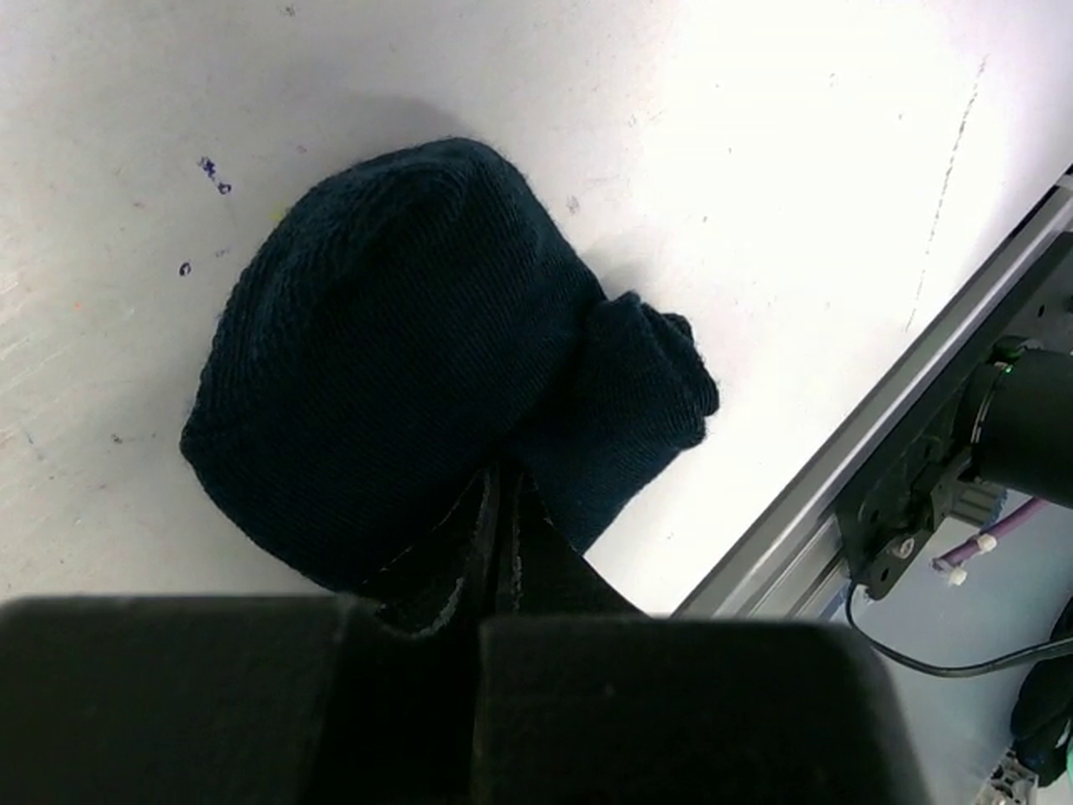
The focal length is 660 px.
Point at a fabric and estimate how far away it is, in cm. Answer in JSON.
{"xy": [414, 334], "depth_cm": 12.4}
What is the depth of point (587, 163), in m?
0.150
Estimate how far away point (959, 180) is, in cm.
25.2
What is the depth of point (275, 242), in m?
0.114
